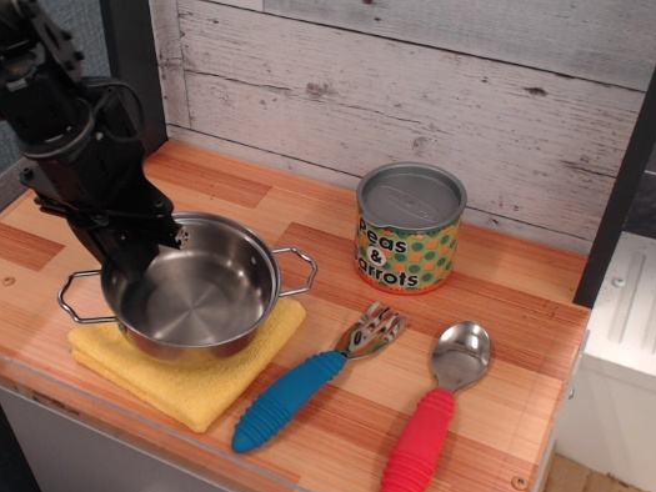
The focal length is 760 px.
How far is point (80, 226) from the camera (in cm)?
41.8
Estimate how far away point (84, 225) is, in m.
0.419
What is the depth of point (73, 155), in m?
0.369
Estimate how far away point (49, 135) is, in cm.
36.2
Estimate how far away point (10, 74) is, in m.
0.344
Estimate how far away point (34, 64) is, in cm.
34.4
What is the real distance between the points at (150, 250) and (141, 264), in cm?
1.0
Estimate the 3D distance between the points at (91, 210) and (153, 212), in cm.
3.8
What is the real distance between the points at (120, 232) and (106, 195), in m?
0.021
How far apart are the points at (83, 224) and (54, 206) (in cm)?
3.0
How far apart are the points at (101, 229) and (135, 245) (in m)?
0.020
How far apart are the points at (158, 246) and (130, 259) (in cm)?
2.9
